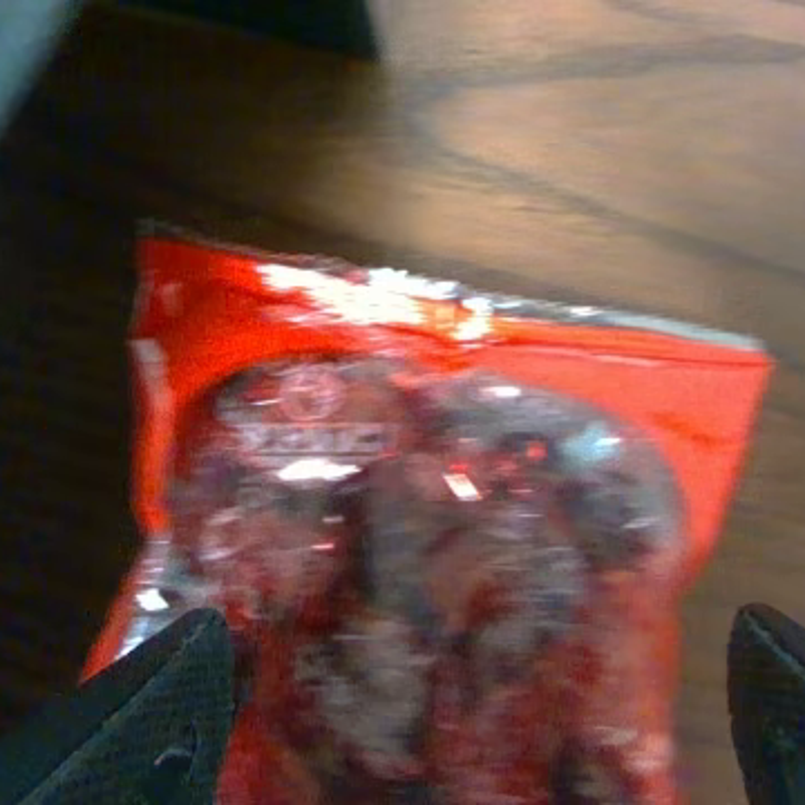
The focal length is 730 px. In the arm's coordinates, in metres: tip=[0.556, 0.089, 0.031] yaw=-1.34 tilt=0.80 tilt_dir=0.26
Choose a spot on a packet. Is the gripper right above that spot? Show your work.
Packet: pixel (439, 455)
Spot straight below the gripper: (468, 664)
Error right in the image ≈ -0.005 m
Error up in the image ≈ 0.029 m
Image right, in the arm's axes = (cos(yaw), sin(yaw)) = (cos(-1.34), sin(-1.34)) = (0.229, -0.973)
Image up, in the arm's axes = (-sin(yaw), cos(yaw)) = (0.973, 0.229)
Move = error right · image right + error up · image up = -0.005 · (0.229, -0.973) + 0.029 · (0.973, 0.229) = (0.027, 0.012) m
New position = tip + move = (0.556, 0.089) + (0.027, 0.012) = (0.583, 0.101) m
Distance to move = √(0.027² + 0.012²) = 0.030 m
Lined up (within 0.02 m)? 0.030 ≥ 0.02, so no
